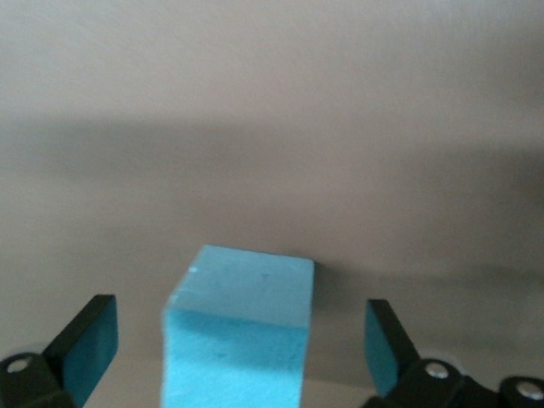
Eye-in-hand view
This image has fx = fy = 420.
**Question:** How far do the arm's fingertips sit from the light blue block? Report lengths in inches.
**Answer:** 0.2 inches

